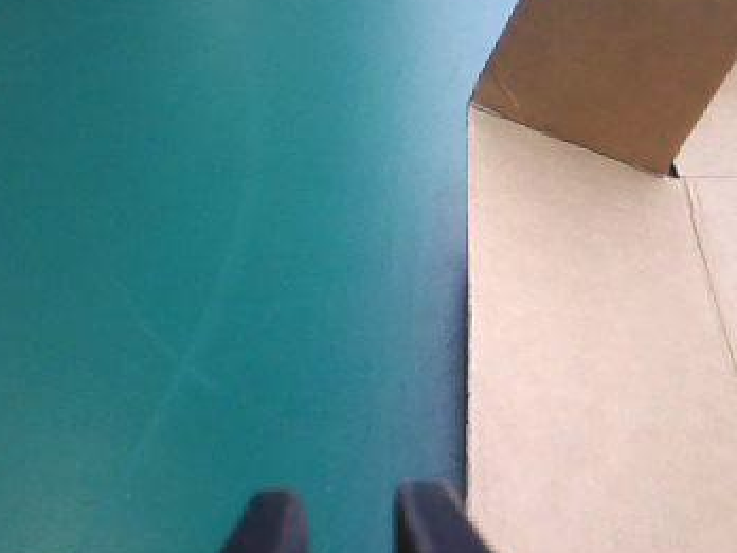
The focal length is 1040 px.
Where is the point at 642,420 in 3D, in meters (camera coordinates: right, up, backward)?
(0.077, -0.040, -0.295)

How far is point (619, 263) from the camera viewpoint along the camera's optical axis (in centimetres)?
34.6

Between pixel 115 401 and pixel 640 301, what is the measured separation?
0.539ft

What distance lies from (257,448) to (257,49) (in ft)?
0.744

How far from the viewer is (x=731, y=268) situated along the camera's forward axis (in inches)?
13.59

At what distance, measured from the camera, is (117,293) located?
34.3 centimetres

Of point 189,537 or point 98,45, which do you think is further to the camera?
point 98,45

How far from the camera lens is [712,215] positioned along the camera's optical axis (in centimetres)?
36.5

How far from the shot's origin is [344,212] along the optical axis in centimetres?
37.3

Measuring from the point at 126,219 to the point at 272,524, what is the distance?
28.2 centimetres

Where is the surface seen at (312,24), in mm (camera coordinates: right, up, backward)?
(-26, 115, -479)

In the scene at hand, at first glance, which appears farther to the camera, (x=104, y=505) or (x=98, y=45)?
(x=98, y=45)

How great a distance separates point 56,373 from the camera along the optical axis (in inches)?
12.41

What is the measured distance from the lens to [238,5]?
49.5cm

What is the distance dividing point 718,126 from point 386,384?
0.609 feet

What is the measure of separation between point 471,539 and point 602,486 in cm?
18.9

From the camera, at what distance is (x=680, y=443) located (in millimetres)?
291

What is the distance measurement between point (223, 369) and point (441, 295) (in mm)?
75

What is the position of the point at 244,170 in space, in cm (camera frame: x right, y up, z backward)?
(-4.7, 4.0, -39.4)

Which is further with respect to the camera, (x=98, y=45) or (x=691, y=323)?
(x=98, y=45)

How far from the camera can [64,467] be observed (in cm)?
28.9
